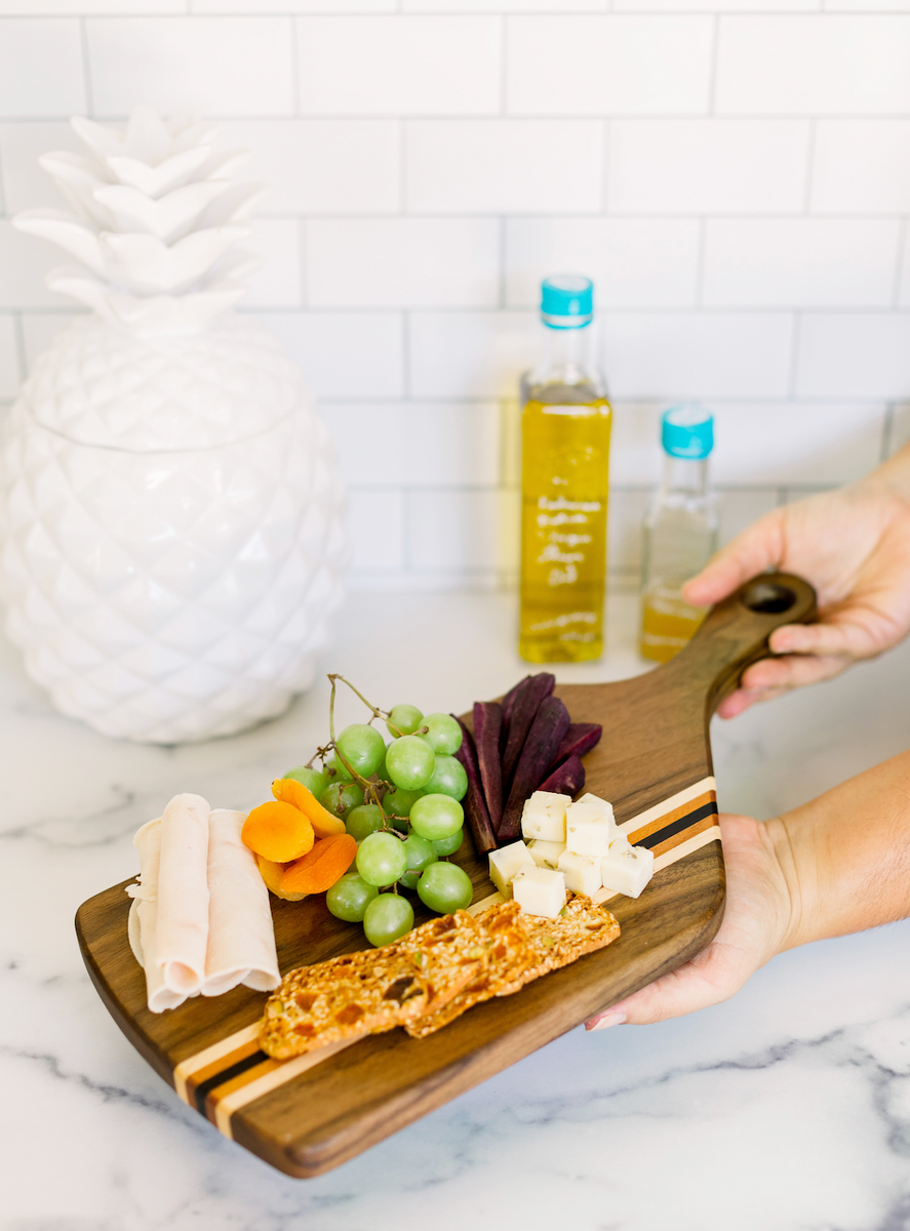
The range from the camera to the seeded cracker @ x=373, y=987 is 86.1 cm.
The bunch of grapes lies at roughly 95.5 cm from the camera.
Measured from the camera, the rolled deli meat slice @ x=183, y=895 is 89.0 cm away.
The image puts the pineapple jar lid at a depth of 105.9 cm.
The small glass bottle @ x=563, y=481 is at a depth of 119.5 cm.
